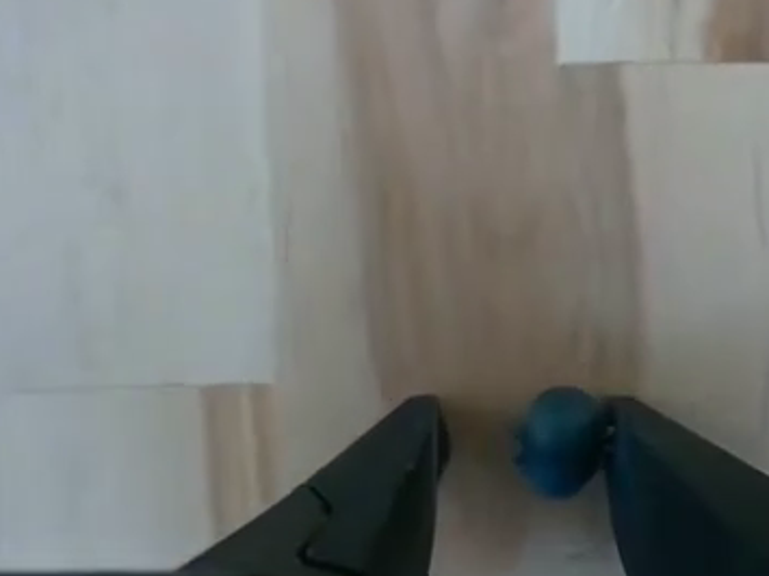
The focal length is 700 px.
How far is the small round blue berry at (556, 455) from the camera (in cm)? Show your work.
True size ≈ 1.6 cm
Edge pixels: (543, 495), (578, 390)
Apparent size = √((578 − 543)² + (495 − 390)²) = 111 px
Depth = focal length × true size ÷ apparent size = 700 × 1.6 ÷ 111 = 10.1 cm
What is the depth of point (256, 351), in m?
0.11
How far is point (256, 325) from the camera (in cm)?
10.6
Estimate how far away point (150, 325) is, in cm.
10.6
